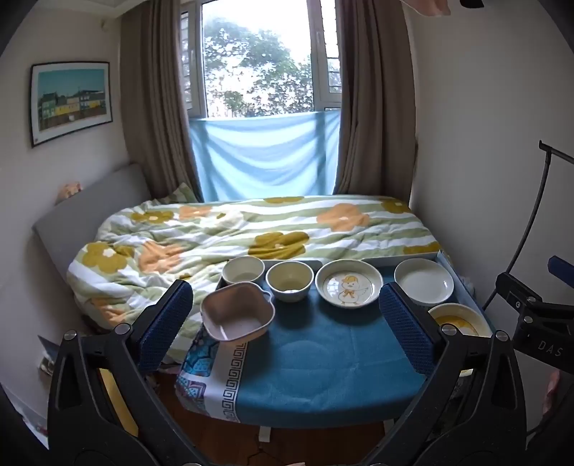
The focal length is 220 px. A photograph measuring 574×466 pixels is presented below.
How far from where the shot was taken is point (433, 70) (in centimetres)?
86.2

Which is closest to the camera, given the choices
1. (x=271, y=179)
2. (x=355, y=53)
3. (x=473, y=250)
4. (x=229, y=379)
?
(x=229, y=379)

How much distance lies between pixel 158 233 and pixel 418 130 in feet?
5.80

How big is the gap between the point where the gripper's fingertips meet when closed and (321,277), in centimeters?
44.6

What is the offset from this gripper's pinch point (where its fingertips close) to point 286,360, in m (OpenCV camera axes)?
(-0.002, 0.238, 0.239)

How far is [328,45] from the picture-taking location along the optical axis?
4.152 feet

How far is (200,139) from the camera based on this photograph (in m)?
1.59

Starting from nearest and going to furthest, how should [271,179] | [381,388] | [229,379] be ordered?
[381,388] → [229,379] → [271,179]

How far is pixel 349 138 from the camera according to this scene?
4.585ft

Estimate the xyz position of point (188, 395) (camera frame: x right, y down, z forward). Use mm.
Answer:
(-186, 327, 284)

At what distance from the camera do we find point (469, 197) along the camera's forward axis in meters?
0.79

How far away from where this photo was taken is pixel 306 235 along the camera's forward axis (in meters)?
1.10

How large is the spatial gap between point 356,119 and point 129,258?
1.57m

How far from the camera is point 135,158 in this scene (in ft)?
4.82

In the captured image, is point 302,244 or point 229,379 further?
point 302,244

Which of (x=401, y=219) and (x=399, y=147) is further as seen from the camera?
(x=399, y=147)

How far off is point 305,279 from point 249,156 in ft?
4.39

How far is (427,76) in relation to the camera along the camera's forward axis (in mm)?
947

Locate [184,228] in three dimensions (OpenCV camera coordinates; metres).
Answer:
(-0.585, 0.041, 1.161)

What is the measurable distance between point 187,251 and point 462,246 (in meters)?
1.40

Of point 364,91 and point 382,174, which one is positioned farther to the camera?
point 382,174

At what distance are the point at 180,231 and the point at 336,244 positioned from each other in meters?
0.84

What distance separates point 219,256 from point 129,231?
2.063 ft

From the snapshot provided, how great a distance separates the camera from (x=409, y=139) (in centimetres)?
128.6

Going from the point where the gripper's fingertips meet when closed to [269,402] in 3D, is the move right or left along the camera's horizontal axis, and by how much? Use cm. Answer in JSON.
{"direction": "left", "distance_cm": 3.2}

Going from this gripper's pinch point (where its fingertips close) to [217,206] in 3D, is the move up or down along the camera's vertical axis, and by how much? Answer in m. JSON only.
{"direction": "up", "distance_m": 0.134}

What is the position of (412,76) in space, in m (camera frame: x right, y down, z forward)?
(0.870, -1.010, 1.096)
